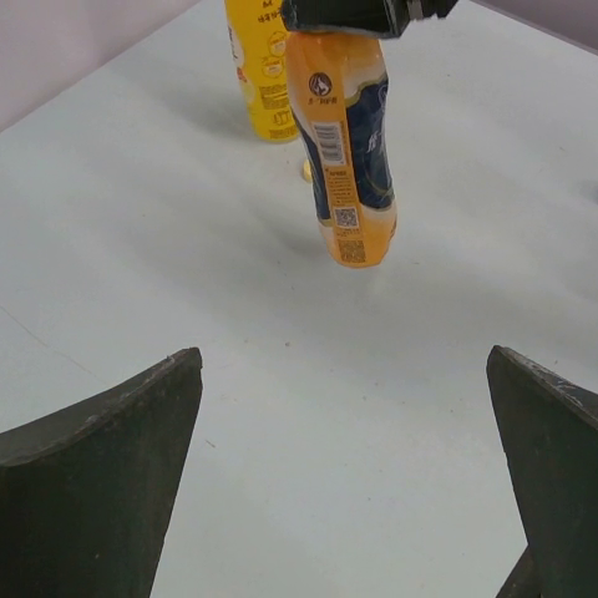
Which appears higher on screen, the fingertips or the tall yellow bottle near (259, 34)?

the tall yellow bottle near (259, 34)

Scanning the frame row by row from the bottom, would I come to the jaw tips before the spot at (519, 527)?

no

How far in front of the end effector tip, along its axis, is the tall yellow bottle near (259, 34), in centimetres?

around 38.3 cm

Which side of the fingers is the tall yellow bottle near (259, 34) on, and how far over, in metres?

0.079 m to the left

